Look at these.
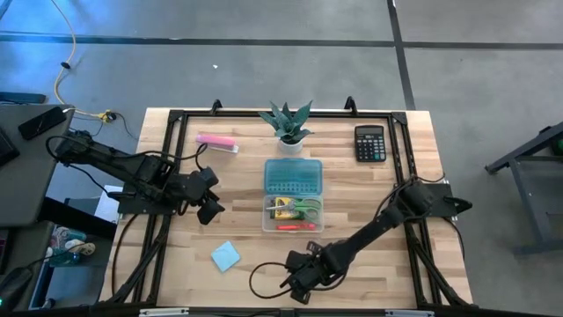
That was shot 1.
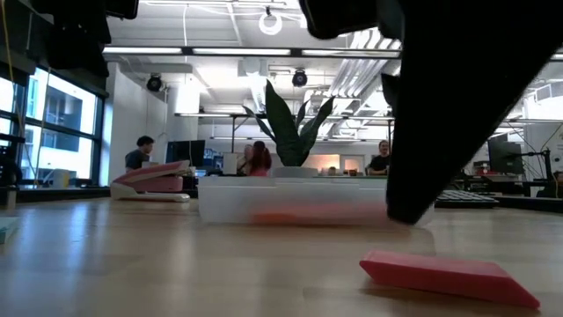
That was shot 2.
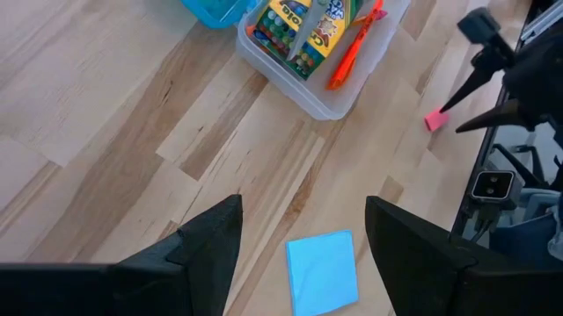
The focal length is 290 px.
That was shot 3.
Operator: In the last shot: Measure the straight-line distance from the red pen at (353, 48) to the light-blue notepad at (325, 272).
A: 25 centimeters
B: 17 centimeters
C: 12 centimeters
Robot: A
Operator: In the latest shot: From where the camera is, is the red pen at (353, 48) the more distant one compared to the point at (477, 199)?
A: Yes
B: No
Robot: B
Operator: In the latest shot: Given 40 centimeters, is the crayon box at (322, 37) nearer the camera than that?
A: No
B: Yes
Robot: B
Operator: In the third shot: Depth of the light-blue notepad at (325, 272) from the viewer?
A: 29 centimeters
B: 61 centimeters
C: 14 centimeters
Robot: A
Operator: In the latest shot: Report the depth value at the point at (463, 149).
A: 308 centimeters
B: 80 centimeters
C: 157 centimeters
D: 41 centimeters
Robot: D
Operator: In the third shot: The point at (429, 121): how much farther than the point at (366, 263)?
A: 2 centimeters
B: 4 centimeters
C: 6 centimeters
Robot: C
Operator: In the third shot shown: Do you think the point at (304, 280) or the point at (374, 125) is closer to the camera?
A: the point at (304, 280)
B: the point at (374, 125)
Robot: A
